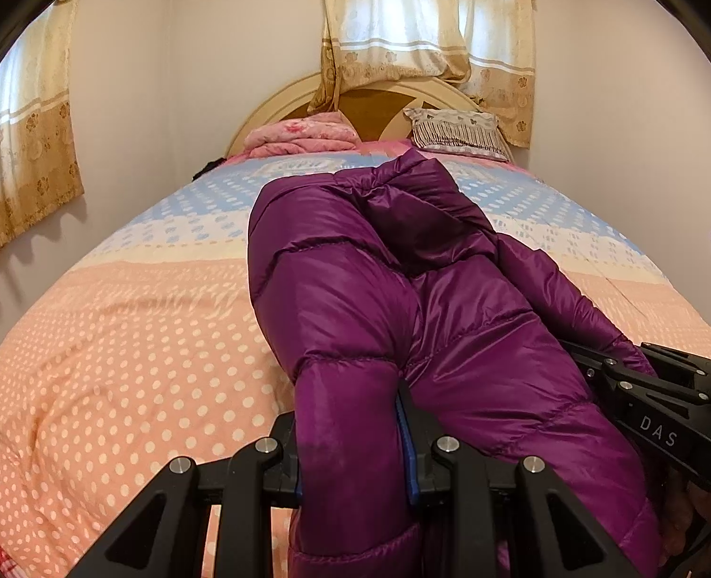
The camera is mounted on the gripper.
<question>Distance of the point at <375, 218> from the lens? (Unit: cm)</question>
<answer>15.0 centimetres</answer>
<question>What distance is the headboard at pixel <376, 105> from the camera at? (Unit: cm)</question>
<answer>157.2 centimetres</answer>
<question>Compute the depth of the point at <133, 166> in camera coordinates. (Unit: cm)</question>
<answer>136.4 centimetres</answer>
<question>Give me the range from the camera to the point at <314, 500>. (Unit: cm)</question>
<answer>6.0 centimetres</answer>
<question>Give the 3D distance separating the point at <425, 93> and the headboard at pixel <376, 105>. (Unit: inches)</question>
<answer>12.6 inches</answer>
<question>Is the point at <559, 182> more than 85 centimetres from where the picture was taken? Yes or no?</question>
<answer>Yes</answer>
